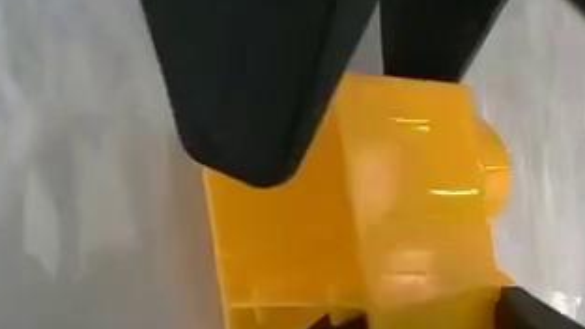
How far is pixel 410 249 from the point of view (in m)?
0.088

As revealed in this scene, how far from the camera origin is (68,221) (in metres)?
0.102

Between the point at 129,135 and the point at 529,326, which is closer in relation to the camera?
the point at 529,326

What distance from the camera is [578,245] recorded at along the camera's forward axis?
17.3 cm

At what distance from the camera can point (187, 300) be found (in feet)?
0.363

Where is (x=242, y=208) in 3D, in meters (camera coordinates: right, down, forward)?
(-0.008, 0.007, 0.098)

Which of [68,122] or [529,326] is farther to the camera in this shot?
[68,122]

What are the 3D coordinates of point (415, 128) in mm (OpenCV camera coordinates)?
(20, -6, 94)

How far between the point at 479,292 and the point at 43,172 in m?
0.071

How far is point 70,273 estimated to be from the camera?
0.332 feet

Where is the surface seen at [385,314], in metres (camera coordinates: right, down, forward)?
(0.013, 0.022, 0.084)

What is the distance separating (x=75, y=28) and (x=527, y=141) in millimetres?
116

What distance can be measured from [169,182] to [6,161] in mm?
25

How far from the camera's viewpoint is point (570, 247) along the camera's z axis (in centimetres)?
17.0

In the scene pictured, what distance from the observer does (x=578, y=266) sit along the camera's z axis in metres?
0.172

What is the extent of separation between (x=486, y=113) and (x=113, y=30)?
9.2 centimetres

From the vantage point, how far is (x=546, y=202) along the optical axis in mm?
165

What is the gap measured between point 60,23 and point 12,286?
4.2 centimetres

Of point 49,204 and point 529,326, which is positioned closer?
point 529,326

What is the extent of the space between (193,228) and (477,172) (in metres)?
0.051

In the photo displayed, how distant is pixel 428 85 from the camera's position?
9.8 centimetres
